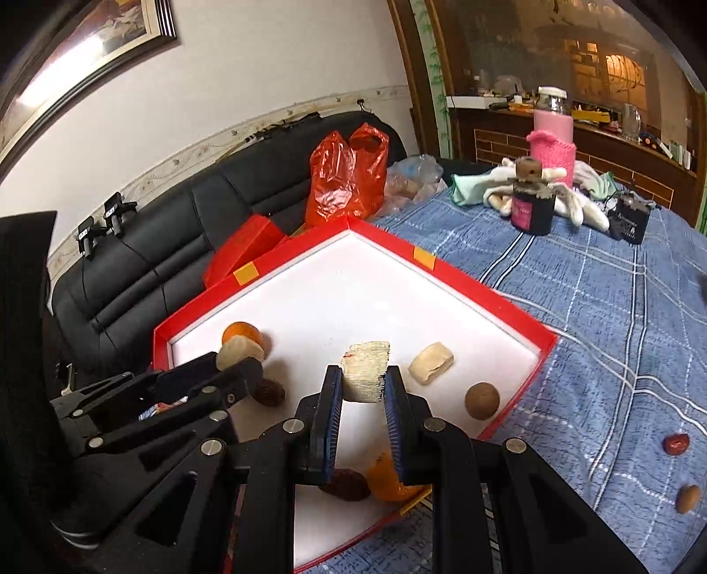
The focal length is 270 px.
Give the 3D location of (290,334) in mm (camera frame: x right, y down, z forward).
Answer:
(-61, 26, 230)

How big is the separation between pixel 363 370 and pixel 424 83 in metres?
1.673

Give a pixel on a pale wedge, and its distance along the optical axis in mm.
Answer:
(365, 370), 118 mm

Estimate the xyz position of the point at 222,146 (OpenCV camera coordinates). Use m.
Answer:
(-0.624, -0.710, 0.963)

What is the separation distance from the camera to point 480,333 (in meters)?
0.196

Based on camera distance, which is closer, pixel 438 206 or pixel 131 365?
pixel 438 206

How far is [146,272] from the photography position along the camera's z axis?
0.769 metres

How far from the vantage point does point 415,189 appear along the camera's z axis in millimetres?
946

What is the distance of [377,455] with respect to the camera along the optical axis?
0.145 m

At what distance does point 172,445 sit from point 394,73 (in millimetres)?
1934

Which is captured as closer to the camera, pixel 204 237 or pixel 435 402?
pixel 435 402

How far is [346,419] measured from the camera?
16.7 centimetres

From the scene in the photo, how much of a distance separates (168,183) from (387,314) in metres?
1.203

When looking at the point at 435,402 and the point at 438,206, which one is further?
the point at 438,206

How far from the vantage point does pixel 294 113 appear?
1.086 m

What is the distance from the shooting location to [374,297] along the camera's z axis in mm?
244

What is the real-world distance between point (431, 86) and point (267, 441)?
5.698 feet

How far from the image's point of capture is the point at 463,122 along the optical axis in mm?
1056
